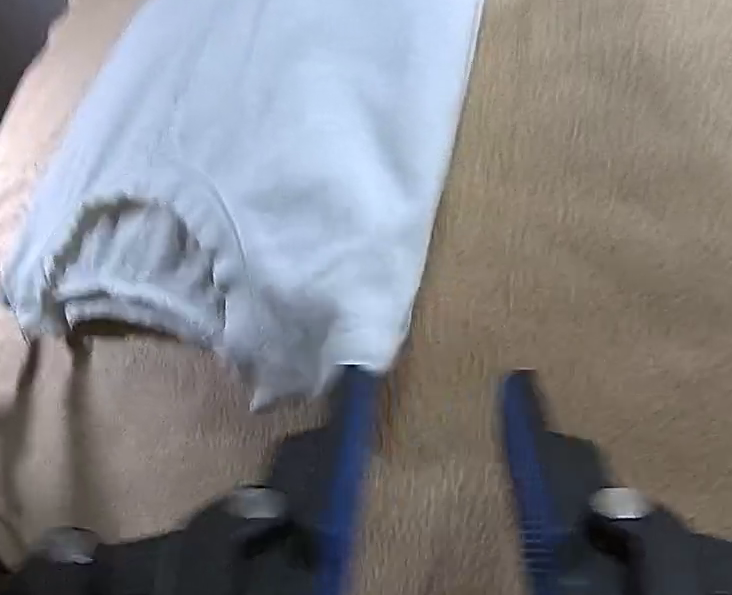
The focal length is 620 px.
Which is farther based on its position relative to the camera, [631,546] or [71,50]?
[71,50]

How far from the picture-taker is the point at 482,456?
0.535 ft

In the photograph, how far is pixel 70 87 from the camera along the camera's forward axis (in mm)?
429

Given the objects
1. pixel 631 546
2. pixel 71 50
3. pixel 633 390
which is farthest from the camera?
pixel 71 50

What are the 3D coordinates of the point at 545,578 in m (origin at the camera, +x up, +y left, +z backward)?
(-0.036, -0.022, -0.071)

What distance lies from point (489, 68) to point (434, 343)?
9.0 cm

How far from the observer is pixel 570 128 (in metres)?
0.166

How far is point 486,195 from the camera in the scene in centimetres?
18.0

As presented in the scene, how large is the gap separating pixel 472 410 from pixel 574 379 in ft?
0.101

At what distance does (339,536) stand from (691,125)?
0.135 m

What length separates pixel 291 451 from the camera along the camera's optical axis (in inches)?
3.63

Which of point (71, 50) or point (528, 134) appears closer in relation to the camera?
point (528, 134)

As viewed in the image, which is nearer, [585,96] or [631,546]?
[631,546]

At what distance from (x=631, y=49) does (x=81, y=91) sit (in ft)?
1.293

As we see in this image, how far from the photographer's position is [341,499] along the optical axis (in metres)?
0.083

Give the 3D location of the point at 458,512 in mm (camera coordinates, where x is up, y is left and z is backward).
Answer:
(-60, -24, -164)

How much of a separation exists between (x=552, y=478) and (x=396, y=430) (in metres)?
0.100

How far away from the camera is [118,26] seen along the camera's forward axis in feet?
1.307

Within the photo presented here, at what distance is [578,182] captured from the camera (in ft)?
0.530

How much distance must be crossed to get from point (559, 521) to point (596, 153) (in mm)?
115

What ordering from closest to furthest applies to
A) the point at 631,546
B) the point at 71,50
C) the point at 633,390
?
the point at 631,546, the point at 633,390, the point at 71,50

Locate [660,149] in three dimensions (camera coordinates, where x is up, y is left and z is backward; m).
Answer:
(0.039, -0.078, -0.148)

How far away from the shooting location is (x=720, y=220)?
134mm
